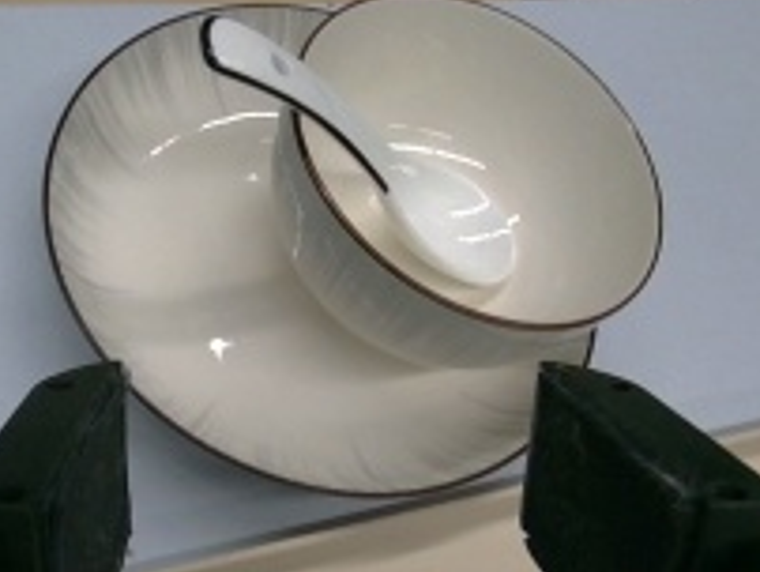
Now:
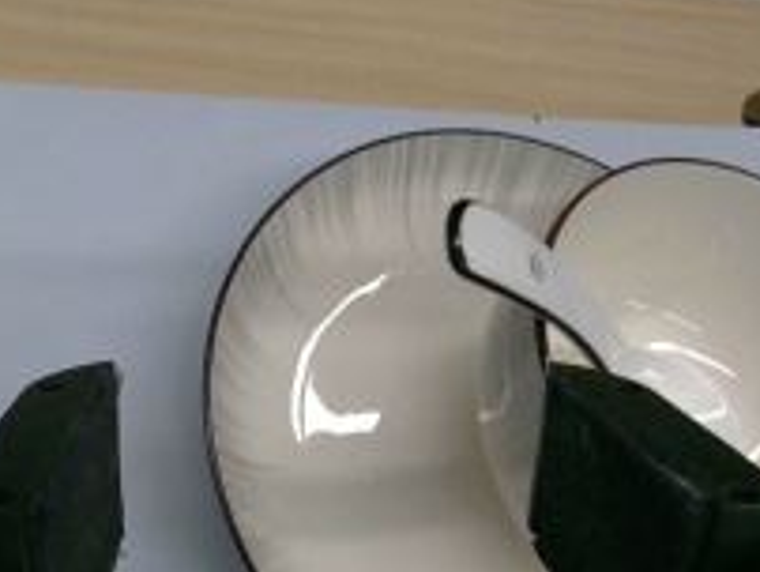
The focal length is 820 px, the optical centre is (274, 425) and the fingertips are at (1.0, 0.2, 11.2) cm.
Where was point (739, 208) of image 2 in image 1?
[468, 31]
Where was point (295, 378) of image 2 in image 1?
[134, 222]
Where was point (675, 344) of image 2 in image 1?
[429, 148]
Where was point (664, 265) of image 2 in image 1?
[414, 85]
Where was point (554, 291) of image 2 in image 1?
[297, 83]
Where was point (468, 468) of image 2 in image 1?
[284, 282]
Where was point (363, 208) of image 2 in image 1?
[174, 79]
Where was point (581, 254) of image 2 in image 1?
[336, 77]
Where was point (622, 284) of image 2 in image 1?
[384, 109]
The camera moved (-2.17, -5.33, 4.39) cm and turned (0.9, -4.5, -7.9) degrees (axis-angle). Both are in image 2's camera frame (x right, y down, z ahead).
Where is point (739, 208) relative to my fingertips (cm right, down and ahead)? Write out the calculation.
In image 1: (468, 31)
Lens distortion: small
Without the rotation = (468, 31) rotated by (-0.9, 4.5, 7.9) degrees = (589, 73)
Shift in x = 589 - 739 = -150 px
Pixels from centre = 589 - 274 = 315 px
Depth = (focal length * move right - pixels from centre * move ahead) / shift = (820 * (-2.17) - 315 * 4.39) / (-150) = (-1779.4 - 1382.85) / (-150) = -3162.25 / (-150) = 21.1 cm
Right of the camera = (x - centre x) * depth / focal length = (739 - 274) * 21.1 / 820 = 12.0 cm
Down from the camera = (y - centre y) * depth / focal length = (208 - 425) * 21.1 / 820 = -5.6 cm
From the fingertips = (right, down, depth) - fingertips = (12.0, -5.6, 21.1) - (1.0, 0.2, 11.2) = (11.0, -5.8, 9.9) cm
Between the fingers? no
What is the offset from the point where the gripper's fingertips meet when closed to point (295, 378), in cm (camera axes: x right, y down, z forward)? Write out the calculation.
In image 1: (134, 222)
Lens distortion: small
Without the rotation = (134, 222) rotated by (-0.9, 4.5, 7.9) degrees = (228, 225)
Shift in y = 225 - 378 = -153 px
Pixels from centre = 225 - 425 = -200 px
Depth = (focal length * move down - pixels from centre * move ahead) / shift = (820 * (-5.33) - (-200) * 4.39) / (-153) = (-4370.6 - (-878)) / (-153) = -3492.6 / (-153) = 22.8 cm
Right of the camera = (x - centre x) * depth / focal length = (295 - 274) * 22.8 / 820 = 0.6 cm
Down from the camera = (y - centre y) * depth / focal length = (378 - 425) * 22.8 / 820 = -1.3 cm
From the fingertips = (right, down, depth) - fingertips = (0.6, -1.3, 22.8) - (1.0, 0.2, 11.2) = (-0.4, -1.5, 11.6) cm
Between the fingers? no
